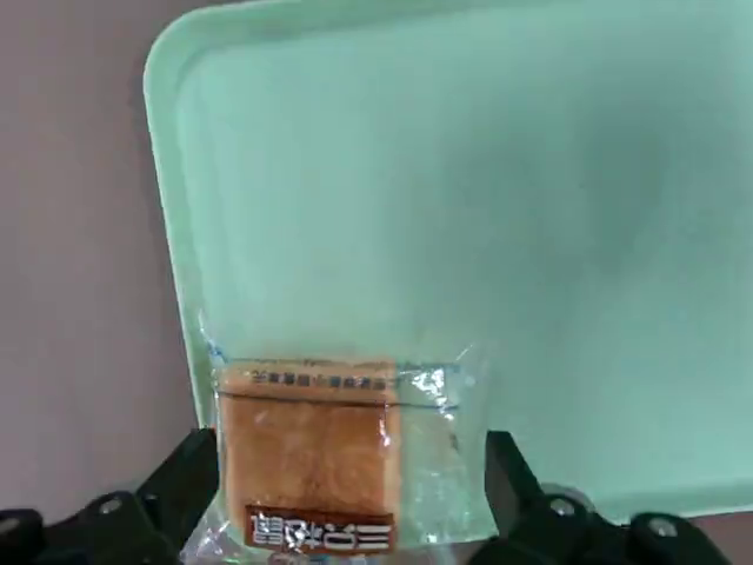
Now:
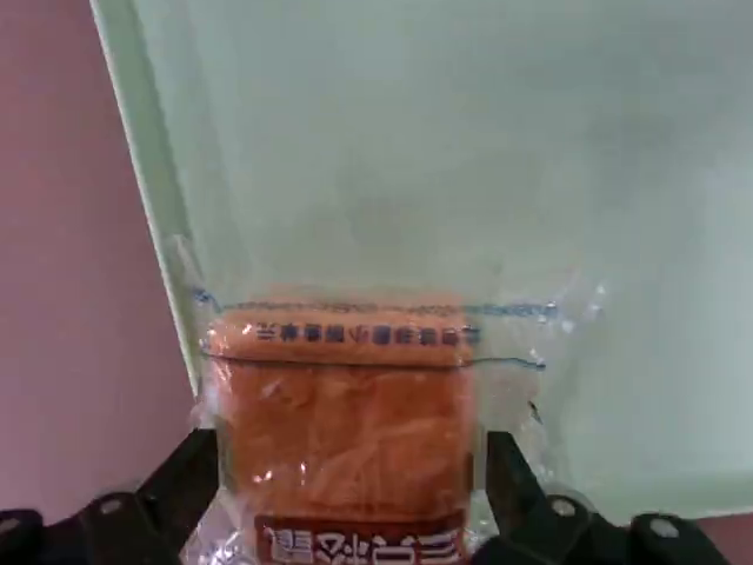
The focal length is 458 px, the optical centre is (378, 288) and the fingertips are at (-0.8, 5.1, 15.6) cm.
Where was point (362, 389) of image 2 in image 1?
[322, 418]
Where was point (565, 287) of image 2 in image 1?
[463, 351]
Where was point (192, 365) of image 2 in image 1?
[196, 382]
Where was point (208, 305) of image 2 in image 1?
[219, 358]
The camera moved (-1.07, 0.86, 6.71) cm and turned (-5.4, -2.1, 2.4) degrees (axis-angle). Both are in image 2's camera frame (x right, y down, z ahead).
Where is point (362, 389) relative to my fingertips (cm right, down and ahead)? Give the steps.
In image 1: (322, 418)
Lens distortion: small, but the point shifts too little to triangulate reliably
Estimated depth ≈ 12.3 cm
Right of the camera = (x − centre x) × depth / focal length = (362 − 378) × 12.3 / 458 = -0.4 cm
Down from the camera = (y − centre y) × depth / focal length = (389 − 288) × 12.3 / 458 = 2.7 cm
From the fingertips = (right, down, depth) − fingertips = (-0.4, 2.7, 12.3) − (-0.8, 5.1, 15.6) = (0.4, -2.4, -3.3) cm
Is that point where the fingertips would close? no
